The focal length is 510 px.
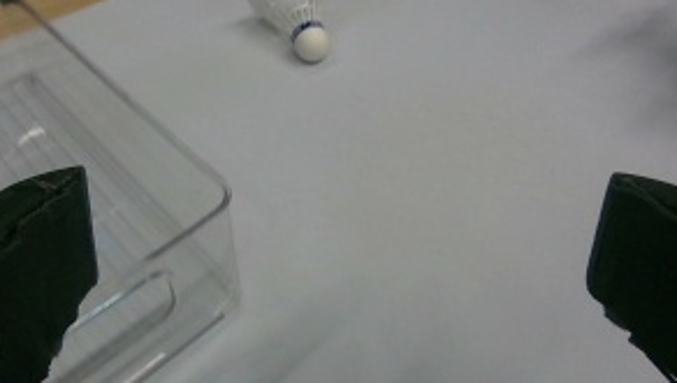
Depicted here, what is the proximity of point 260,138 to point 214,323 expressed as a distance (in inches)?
5.00

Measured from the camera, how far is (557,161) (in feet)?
1.054

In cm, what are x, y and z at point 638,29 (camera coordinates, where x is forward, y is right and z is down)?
(43.0, 24.7, -13.4)

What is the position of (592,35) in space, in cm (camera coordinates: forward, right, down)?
(42.0, 20.5, -12.6)

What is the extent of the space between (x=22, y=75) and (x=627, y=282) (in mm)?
384

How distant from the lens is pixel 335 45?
0.389m

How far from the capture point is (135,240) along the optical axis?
0.259 meters

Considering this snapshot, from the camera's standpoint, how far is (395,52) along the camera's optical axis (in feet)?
1.272

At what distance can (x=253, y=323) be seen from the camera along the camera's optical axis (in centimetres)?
23.5

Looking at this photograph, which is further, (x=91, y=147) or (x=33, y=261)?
(x=91, y=147)

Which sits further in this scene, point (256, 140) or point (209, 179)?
point (256, 140)

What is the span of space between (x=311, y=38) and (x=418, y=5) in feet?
0.425

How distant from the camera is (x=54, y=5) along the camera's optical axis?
431mm

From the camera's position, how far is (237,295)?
23.7 cm

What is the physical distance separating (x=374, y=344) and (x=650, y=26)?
37.4 centimetres

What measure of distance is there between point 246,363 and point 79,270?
0.156 meters

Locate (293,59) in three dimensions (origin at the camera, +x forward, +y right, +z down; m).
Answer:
(0.373, -0.035, -0.099)

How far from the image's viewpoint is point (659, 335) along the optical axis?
0.261ft

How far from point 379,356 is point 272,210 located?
0.097 m

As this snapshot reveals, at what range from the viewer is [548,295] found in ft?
0.850

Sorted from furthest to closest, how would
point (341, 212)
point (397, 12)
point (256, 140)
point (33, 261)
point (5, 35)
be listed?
point (397, 12), point (5, 35), point (256, 140), point (341, 212), point (33, 261)

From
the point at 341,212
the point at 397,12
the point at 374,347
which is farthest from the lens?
the point at 397,12

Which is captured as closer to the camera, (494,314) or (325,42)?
(494,314)
